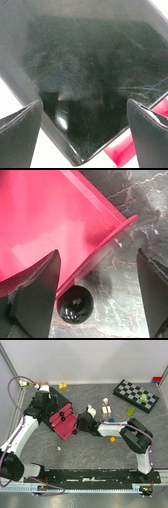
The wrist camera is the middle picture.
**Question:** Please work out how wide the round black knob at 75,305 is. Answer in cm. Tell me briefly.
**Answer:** Somewhere near 2.9cm.

